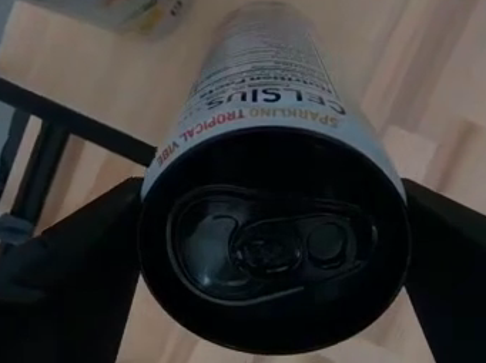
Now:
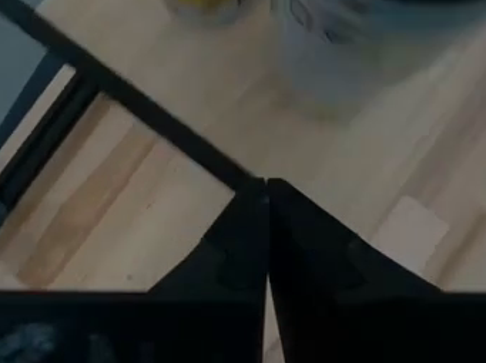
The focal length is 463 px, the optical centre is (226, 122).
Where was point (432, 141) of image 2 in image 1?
[406, 69]
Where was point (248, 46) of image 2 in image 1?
[196, 47]
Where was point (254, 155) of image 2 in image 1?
hidden
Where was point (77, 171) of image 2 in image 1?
[85, 175]
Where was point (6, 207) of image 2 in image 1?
[31, 223]
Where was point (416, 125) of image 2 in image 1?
[388, 57]
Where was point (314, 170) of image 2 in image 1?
hidden
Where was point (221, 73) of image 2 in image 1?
[178, 78]
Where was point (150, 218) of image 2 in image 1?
hidden
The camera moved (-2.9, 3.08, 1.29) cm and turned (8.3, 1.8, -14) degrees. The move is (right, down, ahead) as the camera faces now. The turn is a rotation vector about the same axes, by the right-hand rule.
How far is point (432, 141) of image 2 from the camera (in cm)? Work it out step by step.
In image 1: (406, 69)
Lens distortion: small
With the camera's turn undone = (406, 69) rotated by (-8.3, -1.8, 14) degrees = (389, 179)
Disparity in x = 389 - 432 = -43 px
Pixels from centre = 389 - 226 = 163 px
Depth = (focal length * move right - pixels from centre * move ahead) / disparity = (463 * (-2.9) - 163 * 1.29) / (-43) = (-1342.7 - 210.27) / (-43) = -1552.97 / (-43) = 36.1 cm
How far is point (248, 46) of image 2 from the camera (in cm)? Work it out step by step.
In image 1: (196, 47)
Lens distortion: small
With the camera's turn undone = (196, 47) rotated by (-8.3, -1.8, 14) degrees = (193, 107)
Disparity in y = 107 - 46 = 61 px
Pixels from centre = 107 - 122 = -15 px
Depth = (focal length * move down - pixels from centre * move ahead) / disparity = (463 * 3.08 - (-15) * 1.29) / 61 = (1426.04 - (-19.35)) / 61 = 1445.39 / 61 = 23.7 cm
